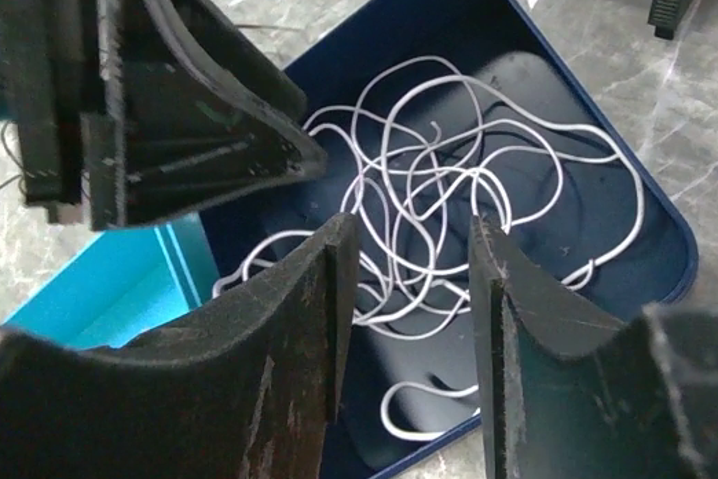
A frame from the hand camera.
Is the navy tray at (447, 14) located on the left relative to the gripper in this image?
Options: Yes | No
No
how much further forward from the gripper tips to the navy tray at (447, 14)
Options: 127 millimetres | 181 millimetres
181 millimetres
